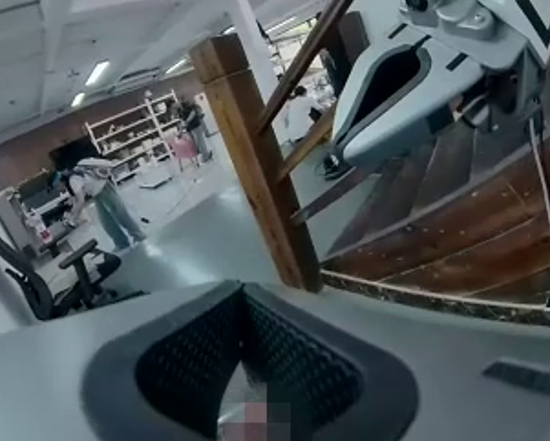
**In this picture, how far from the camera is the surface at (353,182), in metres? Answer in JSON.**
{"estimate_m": 0.91}

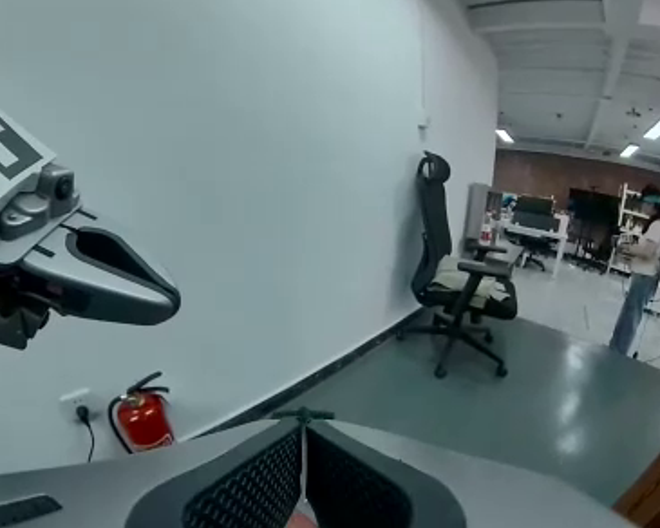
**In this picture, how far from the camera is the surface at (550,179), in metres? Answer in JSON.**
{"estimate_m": 4.84}

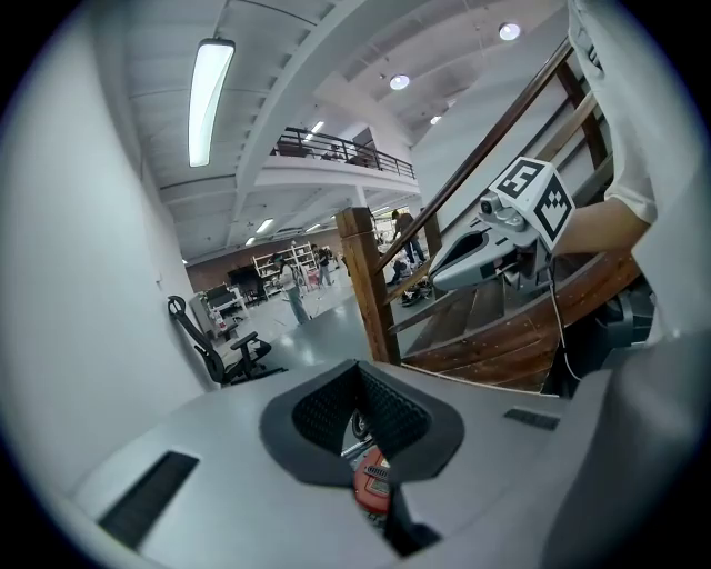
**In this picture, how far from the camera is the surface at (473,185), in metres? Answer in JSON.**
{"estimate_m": 1.49}

